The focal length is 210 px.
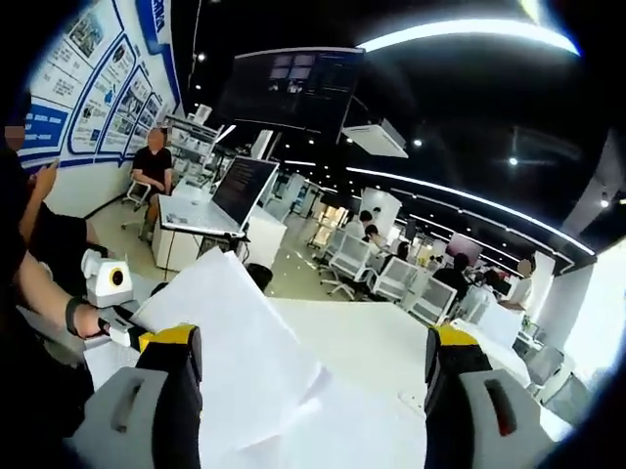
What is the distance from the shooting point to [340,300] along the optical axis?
2.852 metres

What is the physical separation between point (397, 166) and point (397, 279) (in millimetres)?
2818

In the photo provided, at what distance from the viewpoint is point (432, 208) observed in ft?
16.020

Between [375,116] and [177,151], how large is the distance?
406.7 cm

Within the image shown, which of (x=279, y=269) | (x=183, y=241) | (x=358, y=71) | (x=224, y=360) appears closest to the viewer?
(x=224, y=360)

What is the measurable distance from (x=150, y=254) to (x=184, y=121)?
3.493m

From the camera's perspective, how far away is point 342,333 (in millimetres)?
572

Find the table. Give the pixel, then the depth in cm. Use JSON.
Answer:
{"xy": [377, 342], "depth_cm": 58.6}

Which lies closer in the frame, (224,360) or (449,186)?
(224,360)

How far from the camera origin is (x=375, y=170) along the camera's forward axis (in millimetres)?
4751

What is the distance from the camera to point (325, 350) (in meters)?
0.460

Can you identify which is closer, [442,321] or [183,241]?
[183,241]

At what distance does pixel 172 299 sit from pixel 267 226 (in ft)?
5.776

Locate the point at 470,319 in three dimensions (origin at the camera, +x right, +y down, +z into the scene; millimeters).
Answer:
(1686, 879, 1600)

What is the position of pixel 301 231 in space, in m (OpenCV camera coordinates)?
(-0.290, -0.150, 5.071)

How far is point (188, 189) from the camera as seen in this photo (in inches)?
71.10

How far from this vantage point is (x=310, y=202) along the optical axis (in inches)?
200.76

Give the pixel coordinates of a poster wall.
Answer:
(88, 107)

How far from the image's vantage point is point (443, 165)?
10.379ft

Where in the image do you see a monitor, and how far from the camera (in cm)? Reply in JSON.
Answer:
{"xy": [240, 191], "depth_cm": 66.7}
